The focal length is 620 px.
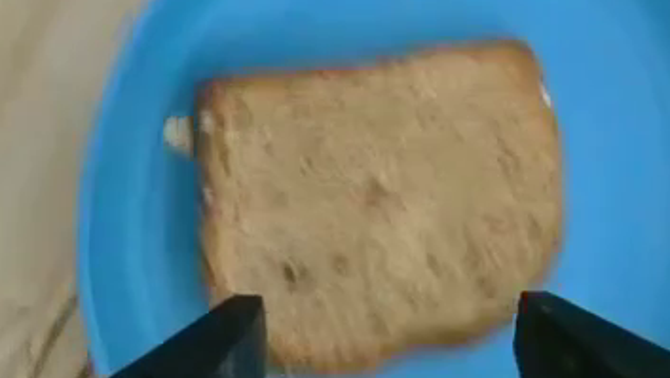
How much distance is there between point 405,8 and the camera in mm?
165

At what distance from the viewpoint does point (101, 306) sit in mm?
131

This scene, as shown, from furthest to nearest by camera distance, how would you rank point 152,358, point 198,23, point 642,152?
point 642,152
point 198,23
point 152,358

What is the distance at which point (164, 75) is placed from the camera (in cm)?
13.9

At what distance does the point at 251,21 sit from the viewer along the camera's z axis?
0.147 meters

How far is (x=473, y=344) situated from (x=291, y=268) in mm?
66

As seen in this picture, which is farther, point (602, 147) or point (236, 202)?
point (602, 147)

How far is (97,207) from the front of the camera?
0.427ft

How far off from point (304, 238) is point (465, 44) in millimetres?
70

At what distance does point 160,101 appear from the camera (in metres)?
0.140

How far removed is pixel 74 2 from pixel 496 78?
0.115m

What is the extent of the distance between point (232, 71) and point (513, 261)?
0.317ft

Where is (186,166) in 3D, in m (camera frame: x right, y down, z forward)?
(-0.035, -0.005, 0.148)

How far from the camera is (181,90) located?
0.143 m

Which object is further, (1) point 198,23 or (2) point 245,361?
(1) point 198,23

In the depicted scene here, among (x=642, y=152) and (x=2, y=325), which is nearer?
(x=2, y=325)

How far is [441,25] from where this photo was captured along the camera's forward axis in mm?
170

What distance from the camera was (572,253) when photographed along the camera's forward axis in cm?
19.6

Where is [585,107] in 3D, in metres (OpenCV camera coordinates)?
(0.078, -0.025, 0.191)

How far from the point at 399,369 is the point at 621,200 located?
3.54 inches

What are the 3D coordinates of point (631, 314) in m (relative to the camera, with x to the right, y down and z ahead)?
(0.095, 0.040, 0.196)

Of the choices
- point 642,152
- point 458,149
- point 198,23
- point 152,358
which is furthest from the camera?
point 642,152
